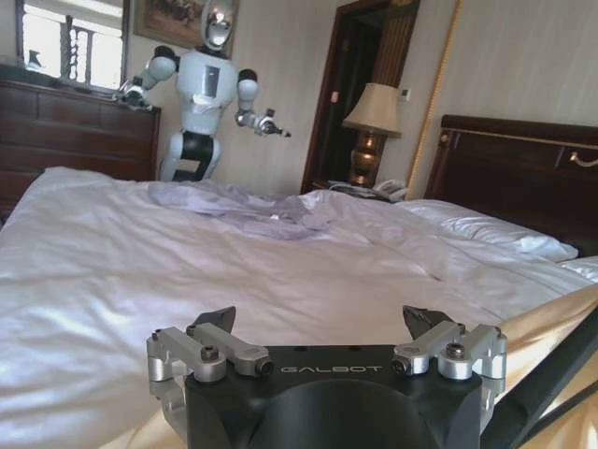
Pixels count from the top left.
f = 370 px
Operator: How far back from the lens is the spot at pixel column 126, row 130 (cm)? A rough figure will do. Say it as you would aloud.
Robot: two hundred seventy-two centimetres
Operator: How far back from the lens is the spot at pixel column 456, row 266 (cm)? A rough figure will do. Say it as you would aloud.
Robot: one hundred seven centimetres
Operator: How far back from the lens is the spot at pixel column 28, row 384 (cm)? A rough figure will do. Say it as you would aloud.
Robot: forty-one centimetres
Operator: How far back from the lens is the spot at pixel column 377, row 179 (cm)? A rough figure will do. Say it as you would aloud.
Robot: two hundred ninety-five centimetres
